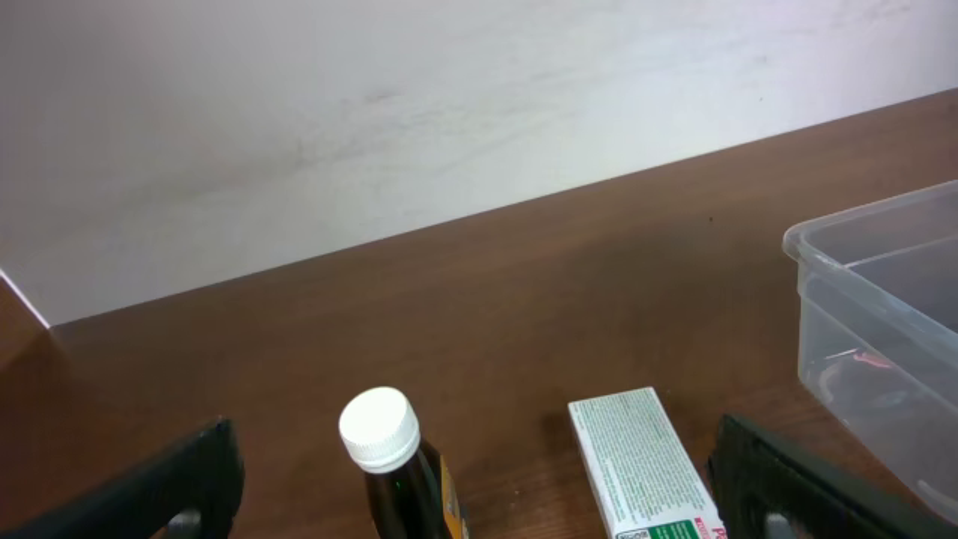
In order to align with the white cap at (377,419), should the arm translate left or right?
Left
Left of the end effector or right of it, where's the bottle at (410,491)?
Left
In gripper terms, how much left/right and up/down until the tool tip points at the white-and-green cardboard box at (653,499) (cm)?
Right by 8.3 cm / down by 12.6 cm
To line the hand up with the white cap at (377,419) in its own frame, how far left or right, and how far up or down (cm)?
Left by 3.6 cm / down by 5.2 cm
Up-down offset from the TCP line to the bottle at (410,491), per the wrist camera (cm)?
Down by 8.4 cm
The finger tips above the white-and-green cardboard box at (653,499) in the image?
Yes
